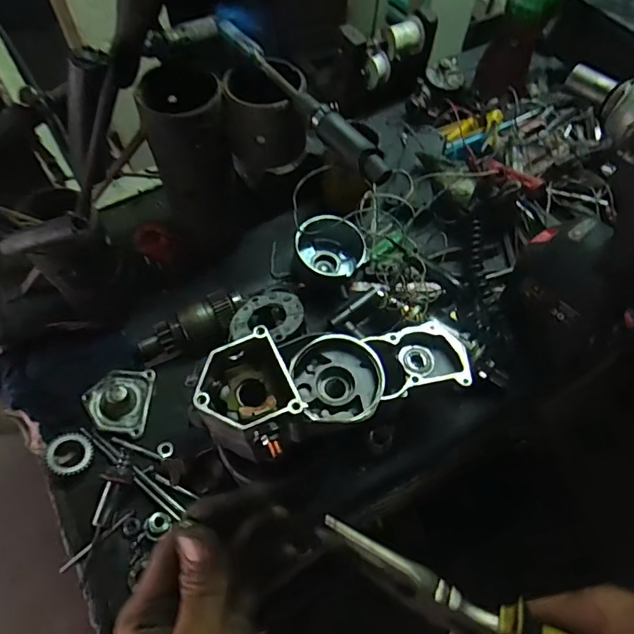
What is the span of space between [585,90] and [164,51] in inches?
15.92

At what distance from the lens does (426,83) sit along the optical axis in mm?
827

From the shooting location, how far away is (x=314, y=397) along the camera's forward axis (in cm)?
46.6

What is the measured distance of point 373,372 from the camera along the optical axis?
47.7cm

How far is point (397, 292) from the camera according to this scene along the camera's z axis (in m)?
0.613

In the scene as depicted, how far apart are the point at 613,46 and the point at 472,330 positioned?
56.5 cm

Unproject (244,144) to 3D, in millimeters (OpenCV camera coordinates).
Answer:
(-82, -195, 557)

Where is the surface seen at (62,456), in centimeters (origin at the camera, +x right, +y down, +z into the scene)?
(-27.6, 15.2, 53.4)

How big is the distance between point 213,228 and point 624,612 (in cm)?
56.0

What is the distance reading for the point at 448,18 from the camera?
1009mm

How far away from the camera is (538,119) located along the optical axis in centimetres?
77.7

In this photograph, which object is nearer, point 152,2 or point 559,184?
point 152,2

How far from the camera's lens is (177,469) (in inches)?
21.43

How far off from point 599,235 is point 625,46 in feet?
1.559

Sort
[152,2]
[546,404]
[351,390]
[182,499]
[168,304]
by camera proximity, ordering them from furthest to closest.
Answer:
[546,404], [168,304], [182,499], [351,390], [152,2]

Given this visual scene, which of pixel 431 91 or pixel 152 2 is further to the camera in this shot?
pixel 431 91

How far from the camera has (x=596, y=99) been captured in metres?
0.413

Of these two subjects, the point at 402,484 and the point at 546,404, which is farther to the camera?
the point at 546,404

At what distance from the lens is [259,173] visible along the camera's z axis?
0.664m

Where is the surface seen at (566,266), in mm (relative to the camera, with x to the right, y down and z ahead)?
(262, -53, 516)

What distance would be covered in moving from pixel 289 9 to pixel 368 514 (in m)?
1.264

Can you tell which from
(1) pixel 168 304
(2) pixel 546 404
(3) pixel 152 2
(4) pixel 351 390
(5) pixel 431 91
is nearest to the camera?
(3) pixel 152 2

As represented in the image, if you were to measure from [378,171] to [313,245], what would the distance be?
245 mm
